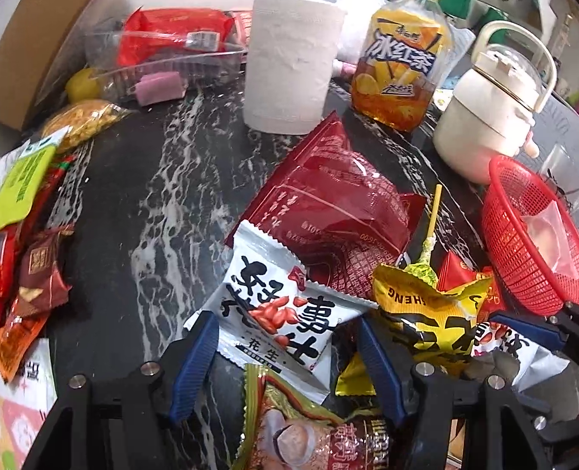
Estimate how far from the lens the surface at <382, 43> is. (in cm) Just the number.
21.3

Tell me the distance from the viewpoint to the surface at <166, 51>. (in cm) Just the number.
23.1

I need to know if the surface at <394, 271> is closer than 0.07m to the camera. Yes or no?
No

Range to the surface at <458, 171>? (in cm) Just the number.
24.5

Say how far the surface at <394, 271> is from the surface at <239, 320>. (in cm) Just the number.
7.4

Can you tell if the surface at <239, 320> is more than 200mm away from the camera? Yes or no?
No

